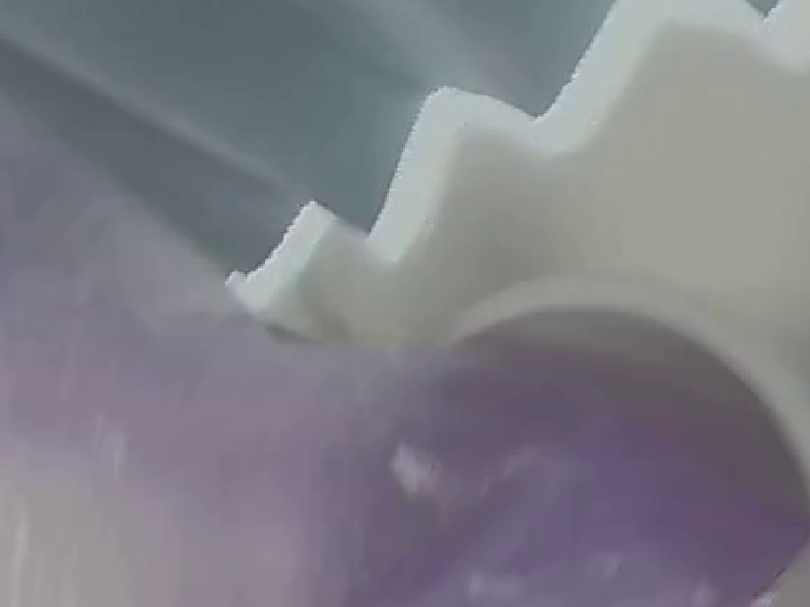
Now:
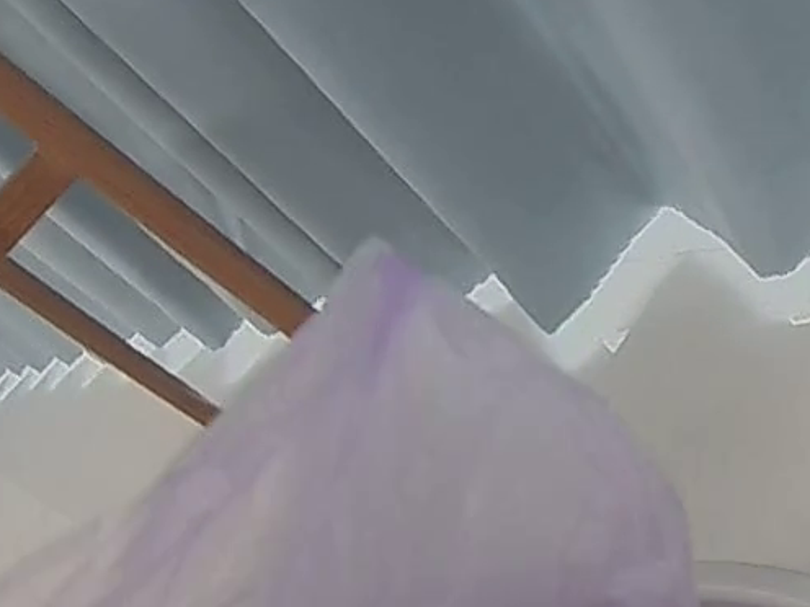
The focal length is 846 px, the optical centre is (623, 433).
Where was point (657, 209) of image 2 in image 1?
[429, 93]
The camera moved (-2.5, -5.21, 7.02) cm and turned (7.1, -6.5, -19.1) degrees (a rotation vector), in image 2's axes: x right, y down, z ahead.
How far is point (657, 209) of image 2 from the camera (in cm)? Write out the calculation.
In image 1: (429, 93)
Lens distortion: too large to triangulate
Depth by eye ~ 66.5 cm
